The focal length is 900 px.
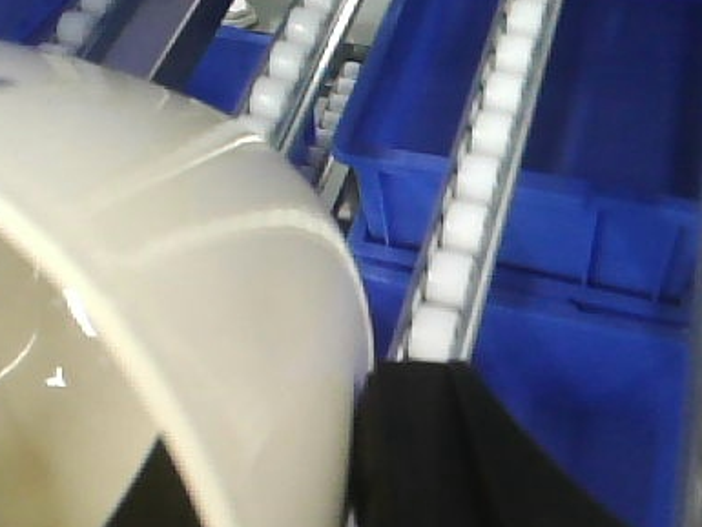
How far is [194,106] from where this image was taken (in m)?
0.129

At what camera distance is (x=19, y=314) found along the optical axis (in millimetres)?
164

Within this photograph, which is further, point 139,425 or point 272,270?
point 139,425

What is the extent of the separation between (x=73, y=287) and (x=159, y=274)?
0.033 ft

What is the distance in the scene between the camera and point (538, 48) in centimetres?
58.8

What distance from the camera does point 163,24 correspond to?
60.0 cm

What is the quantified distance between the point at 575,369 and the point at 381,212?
242 millimetres

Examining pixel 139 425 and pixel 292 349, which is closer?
pixel 292 349

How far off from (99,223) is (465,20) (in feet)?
3.386

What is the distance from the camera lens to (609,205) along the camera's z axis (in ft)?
2.593

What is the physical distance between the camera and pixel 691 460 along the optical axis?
427mm

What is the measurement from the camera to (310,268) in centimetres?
11.0

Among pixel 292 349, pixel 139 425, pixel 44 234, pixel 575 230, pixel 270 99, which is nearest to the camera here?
pixel 44 234

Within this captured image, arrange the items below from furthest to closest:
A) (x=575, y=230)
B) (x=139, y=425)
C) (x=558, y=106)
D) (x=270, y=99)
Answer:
(x=558, y=106)
(x=575, y=230)
(x=270, y=99)
(x=139, y=425)

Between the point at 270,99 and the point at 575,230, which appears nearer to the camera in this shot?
the point at 270,99

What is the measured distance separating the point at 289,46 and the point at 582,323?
16.30 inches

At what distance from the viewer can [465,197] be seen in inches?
20.59

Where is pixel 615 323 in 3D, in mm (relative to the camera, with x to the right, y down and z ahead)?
(245, 55, 859)

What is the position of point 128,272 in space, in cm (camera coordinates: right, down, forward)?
(-1.9, 0.1, 7.5)

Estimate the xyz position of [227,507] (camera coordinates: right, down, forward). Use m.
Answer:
(-0.010, 0.020, 0.075)

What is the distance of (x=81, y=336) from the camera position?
0.537 feet

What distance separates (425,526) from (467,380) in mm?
24
